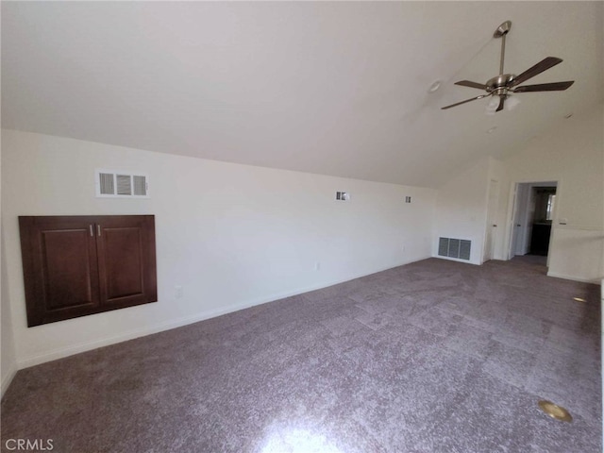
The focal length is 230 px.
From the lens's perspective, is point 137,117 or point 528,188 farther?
point 528,188

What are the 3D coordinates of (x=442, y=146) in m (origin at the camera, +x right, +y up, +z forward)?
(2.48, 1.41, 4.12)

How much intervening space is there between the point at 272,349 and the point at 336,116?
2.52 metres

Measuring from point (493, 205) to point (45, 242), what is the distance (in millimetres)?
8022

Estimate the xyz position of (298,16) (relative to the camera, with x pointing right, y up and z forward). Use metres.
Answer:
(-0.02, 1.41, 1.56)

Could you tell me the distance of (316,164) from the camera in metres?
3.42

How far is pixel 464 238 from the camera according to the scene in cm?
592

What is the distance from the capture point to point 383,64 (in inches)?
82.1

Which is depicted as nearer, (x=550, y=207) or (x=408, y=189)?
(x=408, y=189)

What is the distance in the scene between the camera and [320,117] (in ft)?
8.26

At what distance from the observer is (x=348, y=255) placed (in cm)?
442

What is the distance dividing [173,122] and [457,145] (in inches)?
181

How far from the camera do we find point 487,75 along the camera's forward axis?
106 inches

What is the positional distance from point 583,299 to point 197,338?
18.5 ft

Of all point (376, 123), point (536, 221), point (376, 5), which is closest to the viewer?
point (376, 5)

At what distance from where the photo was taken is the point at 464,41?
211cm

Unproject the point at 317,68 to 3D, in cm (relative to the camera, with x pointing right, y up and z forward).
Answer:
(13, 132, 195)

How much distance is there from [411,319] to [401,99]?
2.62 metres

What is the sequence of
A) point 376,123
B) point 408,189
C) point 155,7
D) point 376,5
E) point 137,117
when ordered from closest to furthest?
point 155,7 → point 376,5 → point 137,117 → point 376,123 → point 408,189

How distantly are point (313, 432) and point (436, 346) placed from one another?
1574 mm

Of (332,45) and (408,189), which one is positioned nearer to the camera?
(332,45)

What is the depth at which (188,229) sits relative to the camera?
264cm

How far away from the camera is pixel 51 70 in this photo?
149 centimetres
